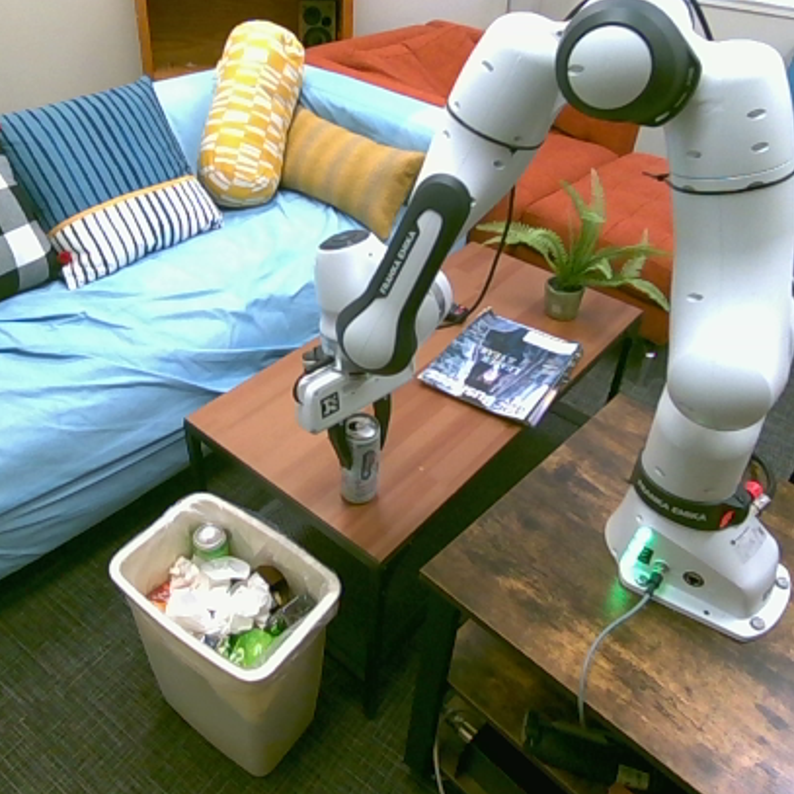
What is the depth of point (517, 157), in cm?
79.6
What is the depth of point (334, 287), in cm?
97.8
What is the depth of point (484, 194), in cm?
80.5
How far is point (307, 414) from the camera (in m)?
1.03
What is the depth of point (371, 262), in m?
0.96
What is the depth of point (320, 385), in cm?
102.1
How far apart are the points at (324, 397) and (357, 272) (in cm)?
17.8
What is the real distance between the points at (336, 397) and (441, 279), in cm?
21.9
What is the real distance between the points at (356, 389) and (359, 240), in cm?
21.7
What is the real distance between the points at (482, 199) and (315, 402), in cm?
36.4
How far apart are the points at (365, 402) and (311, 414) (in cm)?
9.7
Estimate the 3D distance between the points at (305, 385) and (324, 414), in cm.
5.2
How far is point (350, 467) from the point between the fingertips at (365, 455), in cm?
4.1
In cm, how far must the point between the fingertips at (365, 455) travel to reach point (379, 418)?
6.0
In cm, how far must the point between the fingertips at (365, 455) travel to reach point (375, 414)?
6.3
